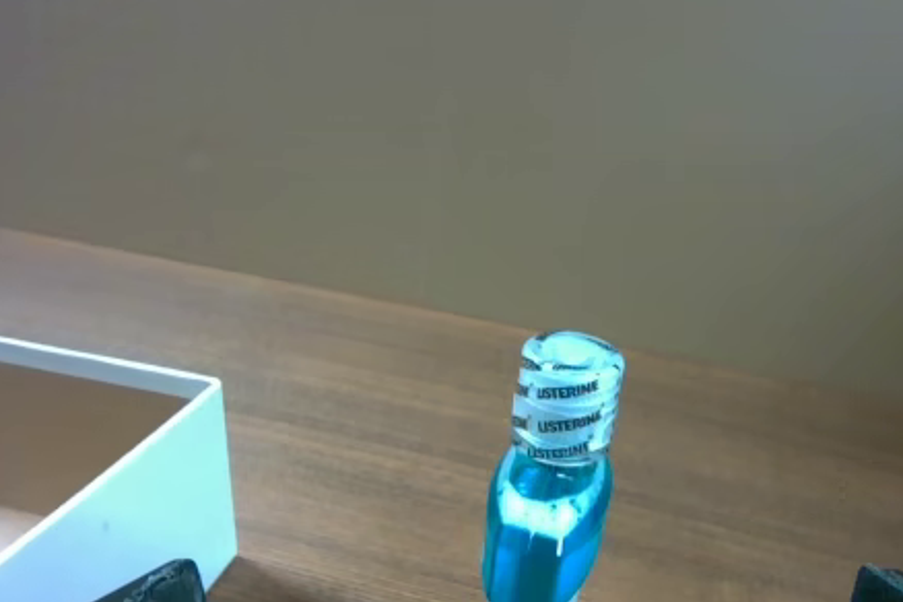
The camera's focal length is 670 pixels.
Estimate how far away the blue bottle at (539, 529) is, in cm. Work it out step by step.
Actual size ≈ 3.6 cm
Edges: (487, 522), (600, 538)
Apparent size = √((600 − 487)² + (538 − 522)²) = 114 px
Depth = focal length × actual size ÷ apparent size = 670 × 3.6 ÷ 114 = 21.2 cm
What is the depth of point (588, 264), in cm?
60.0
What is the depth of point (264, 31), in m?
0.561
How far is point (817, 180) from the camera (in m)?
0.535
